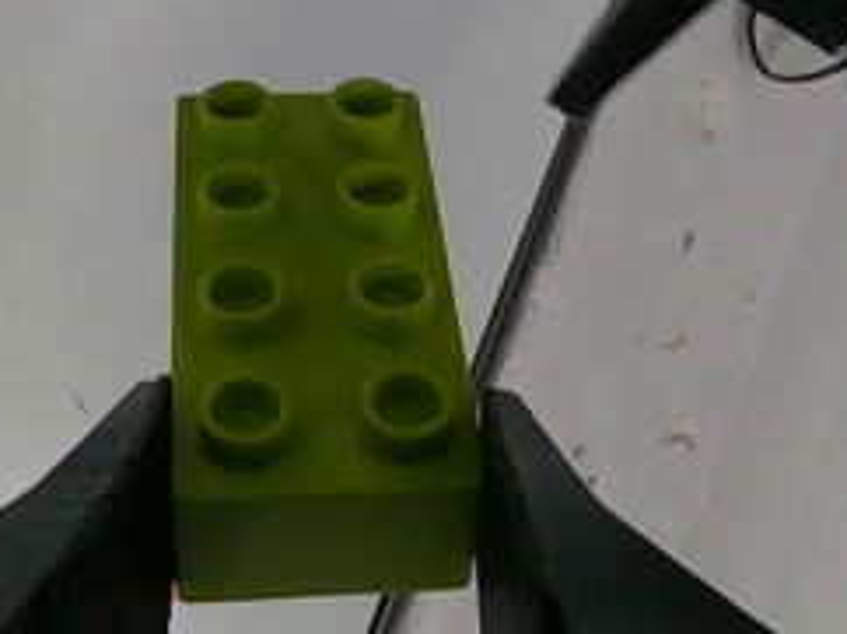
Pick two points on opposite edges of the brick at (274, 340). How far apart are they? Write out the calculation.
Actual span ≈ 3.0 cm
Opposite edges: (172, 343), (459, 335)
Span in the image = √((459 - 172)² + (343 - 335)²) = 287 px
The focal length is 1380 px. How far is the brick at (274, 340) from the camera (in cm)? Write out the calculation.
Distance from the camera = focal length × actual span / span in the image = 1380 × 3.0 / 287 = 14.4 cm
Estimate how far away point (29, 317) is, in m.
0.387
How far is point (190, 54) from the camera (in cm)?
40.2
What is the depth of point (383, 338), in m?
0.142
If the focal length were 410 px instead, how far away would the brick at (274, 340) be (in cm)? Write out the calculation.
Distance from the camera = focal length × actual span / span in the image = 410 × 3.0 / 287 = 4.3 cm
